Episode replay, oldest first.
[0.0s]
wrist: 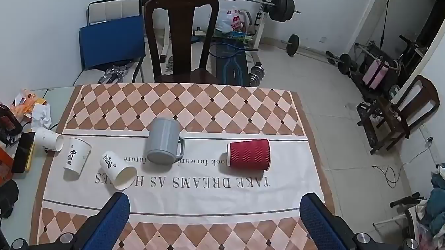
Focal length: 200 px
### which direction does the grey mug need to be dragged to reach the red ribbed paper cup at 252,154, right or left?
right

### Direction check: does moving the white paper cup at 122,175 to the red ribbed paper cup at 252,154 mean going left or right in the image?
right

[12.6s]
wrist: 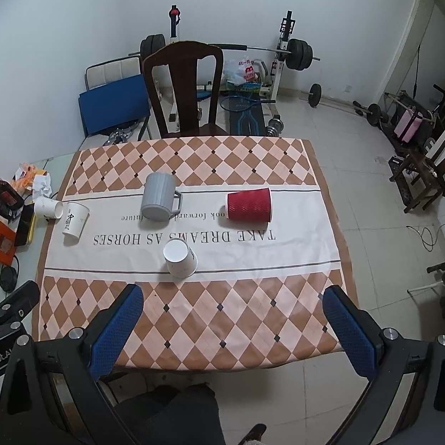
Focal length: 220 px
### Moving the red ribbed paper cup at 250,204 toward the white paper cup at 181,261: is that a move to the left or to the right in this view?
left

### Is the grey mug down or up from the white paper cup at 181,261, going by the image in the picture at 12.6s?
up

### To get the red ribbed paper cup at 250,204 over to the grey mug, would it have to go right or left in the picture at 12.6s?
left

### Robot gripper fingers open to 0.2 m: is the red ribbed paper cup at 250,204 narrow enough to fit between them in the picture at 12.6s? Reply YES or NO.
YES.

